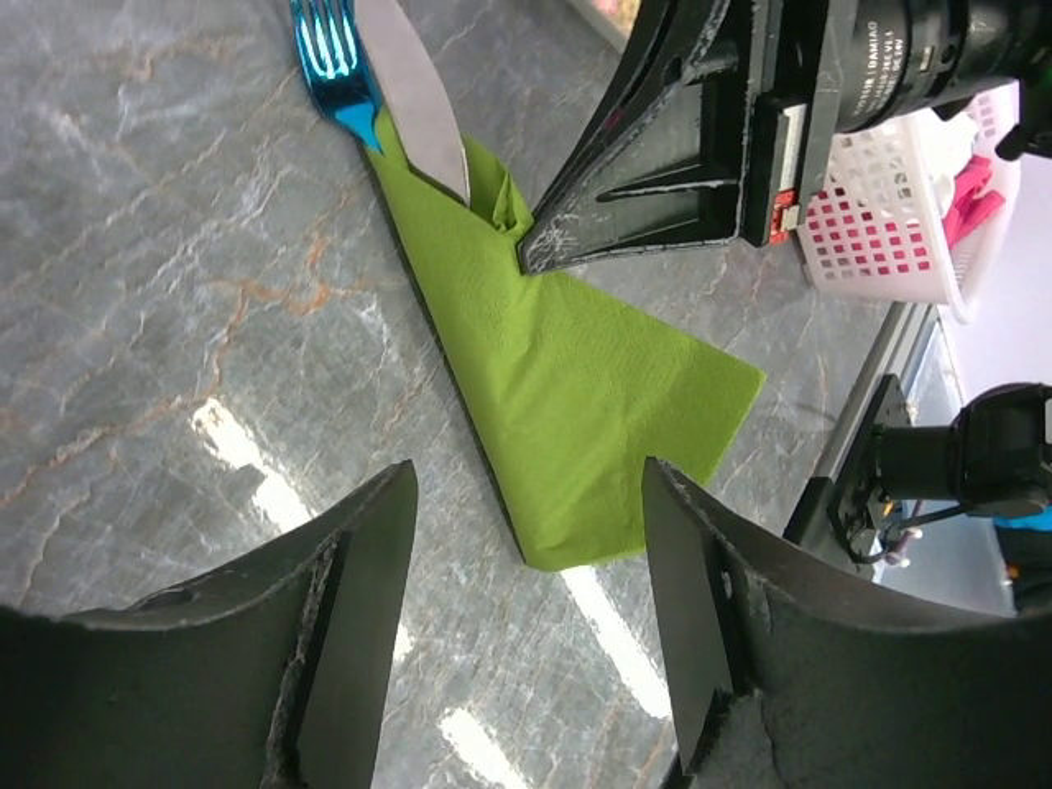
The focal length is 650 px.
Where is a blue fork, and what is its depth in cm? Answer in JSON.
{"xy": [337, 73], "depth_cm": 22.4}
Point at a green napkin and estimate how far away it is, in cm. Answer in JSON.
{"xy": [582, 387], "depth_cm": 25.9}
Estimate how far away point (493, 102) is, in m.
0.290
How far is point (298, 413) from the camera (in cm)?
21.6
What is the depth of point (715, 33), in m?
0.200
